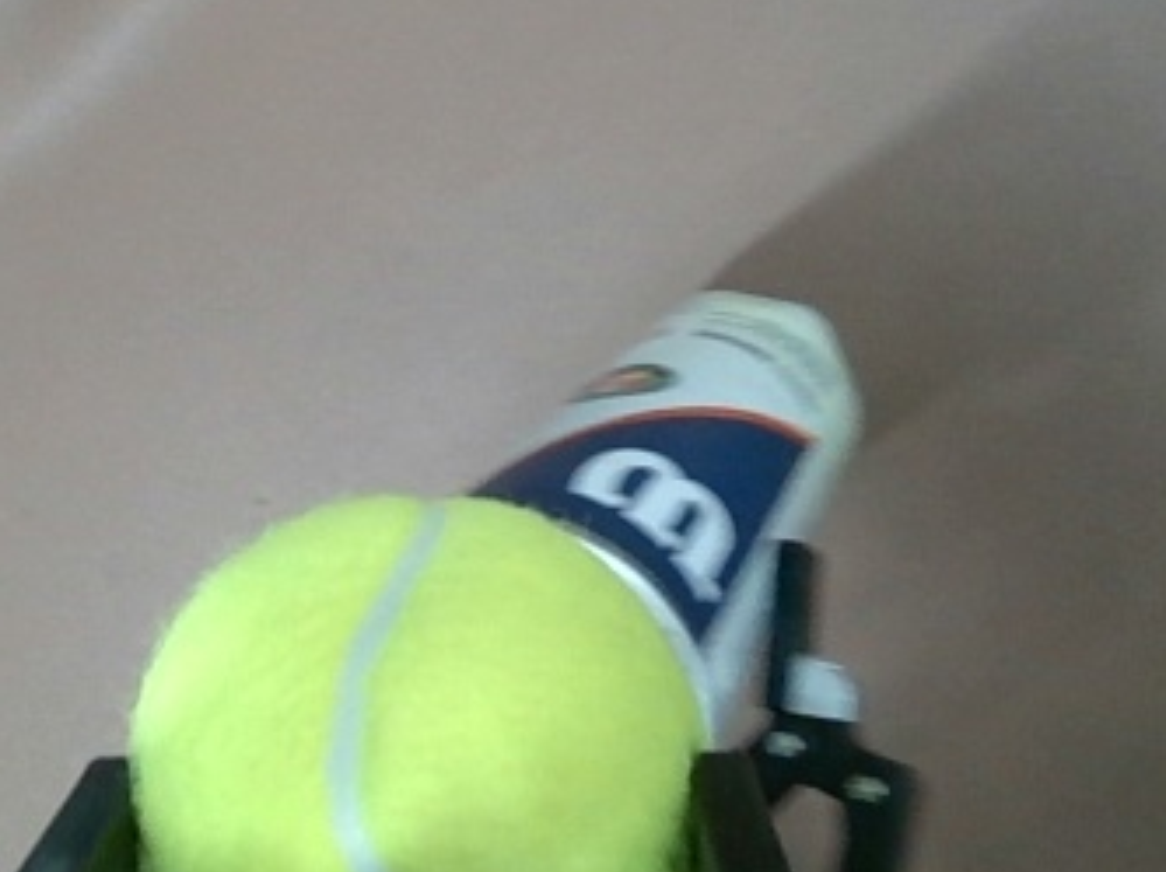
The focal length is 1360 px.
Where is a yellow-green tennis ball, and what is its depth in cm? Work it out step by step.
Position in the image: (418, 730)
Edges: (138, 812), (684, 812)
Size in pixels = 684 - 138 = 546 px
True size: about 5.6 cm
Depth = focal length * true size / size in pixels = 1360 * 5.6 / 546 = 13.9 cm
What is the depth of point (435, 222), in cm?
47.3
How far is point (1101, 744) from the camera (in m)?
0.434
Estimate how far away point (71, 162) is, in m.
0.519
